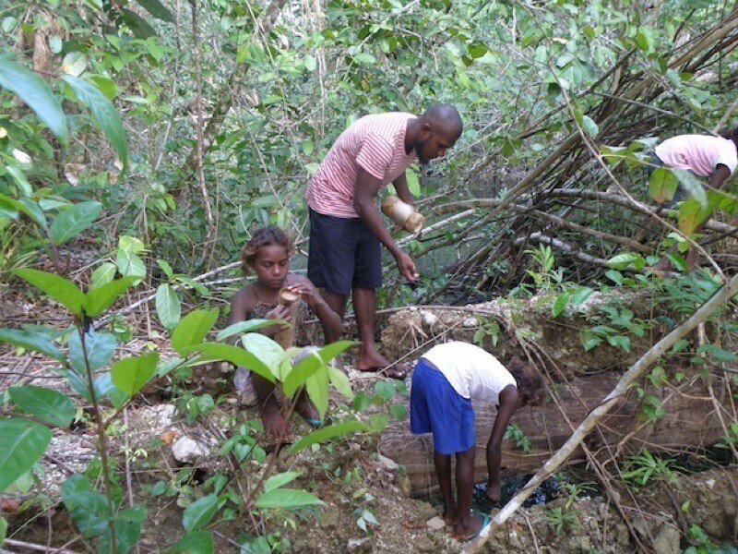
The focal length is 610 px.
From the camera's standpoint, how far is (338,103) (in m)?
4.24

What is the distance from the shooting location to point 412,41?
4.09 metres

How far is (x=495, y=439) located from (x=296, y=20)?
352 centimetres

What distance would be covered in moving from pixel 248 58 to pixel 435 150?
134cm

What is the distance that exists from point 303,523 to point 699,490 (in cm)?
198

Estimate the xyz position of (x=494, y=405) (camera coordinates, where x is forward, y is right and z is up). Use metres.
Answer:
(3.21, 0.67, -0.68)

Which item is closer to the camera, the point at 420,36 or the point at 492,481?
the point at 492,481

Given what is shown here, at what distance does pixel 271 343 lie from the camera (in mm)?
1005

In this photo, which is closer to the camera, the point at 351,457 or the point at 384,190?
the point at 351,457

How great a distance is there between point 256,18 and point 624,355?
2916mm

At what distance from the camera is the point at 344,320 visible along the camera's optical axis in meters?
3.87

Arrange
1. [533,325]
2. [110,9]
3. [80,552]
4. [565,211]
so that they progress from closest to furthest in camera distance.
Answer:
[80,552]
[110,9]
[533,325]
[565,211]

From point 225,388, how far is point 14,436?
209 cm

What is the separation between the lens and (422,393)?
2.88m

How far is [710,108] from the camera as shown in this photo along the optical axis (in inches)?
151

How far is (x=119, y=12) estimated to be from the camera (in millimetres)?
2590

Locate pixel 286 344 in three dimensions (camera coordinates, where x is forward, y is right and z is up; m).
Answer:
(2.71, -0.37, -0.30)

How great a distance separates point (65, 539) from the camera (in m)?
2.27

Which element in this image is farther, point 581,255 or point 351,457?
point 581,255

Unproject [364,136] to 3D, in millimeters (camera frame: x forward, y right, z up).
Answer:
(3039, -21, 706)

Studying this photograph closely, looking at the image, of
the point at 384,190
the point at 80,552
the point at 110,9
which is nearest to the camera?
the point at 80,552

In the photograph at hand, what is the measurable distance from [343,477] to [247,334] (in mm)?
1871

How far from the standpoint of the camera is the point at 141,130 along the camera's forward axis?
4.96 metres
